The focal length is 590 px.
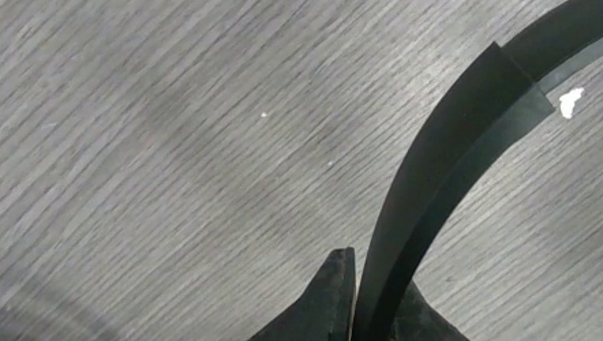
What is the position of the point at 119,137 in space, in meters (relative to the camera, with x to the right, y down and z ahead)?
(-0.056, -0.010, 0.191)

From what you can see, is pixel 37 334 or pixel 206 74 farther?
pixel 37 334

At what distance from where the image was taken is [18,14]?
0.180 m

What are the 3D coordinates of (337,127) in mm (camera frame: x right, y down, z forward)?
(12, -13, 187)

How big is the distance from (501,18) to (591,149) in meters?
0.054

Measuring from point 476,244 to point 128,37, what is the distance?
129 millimetres

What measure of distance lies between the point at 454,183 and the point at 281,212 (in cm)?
12.1

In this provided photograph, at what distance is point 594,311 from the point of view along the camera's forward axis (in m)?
0.205

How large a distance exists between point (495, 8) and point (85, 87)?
0.126 metres

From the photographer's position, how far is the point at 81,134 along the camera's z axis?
0.191 m

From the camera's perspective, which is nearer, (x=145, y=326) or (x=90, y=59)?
(x=90, y=59)

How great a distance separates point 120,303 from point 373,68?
0.387 ft

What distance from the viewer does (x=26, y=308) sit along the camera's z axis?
8.37 inches

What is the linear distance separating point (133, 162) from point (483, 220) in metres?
0.116

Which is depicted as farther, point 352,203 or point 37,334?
point 37,334

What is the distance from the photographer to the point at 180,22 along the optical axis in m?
0.179

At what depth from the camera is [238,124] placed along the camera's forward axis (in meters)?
0.188

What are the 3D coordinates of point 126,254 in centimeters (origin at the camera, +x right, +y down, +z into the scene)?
(-5.8, 2.8, 20.4)

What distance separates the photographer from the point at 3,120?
0.191 meters

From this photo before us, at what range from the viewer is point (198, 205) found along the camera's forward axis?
19.7 cm

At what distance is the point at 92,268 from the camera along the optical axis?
8.13 inches
